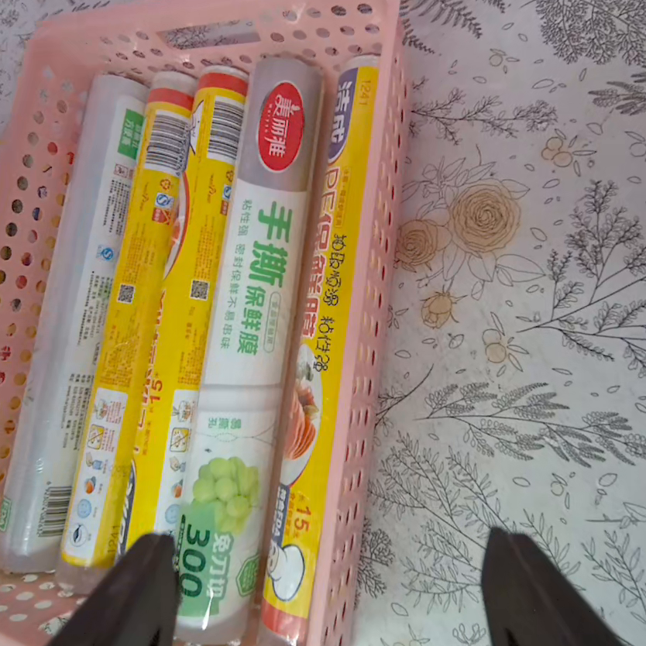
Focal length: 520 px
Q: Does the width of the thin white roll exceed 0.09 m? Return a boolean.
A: False
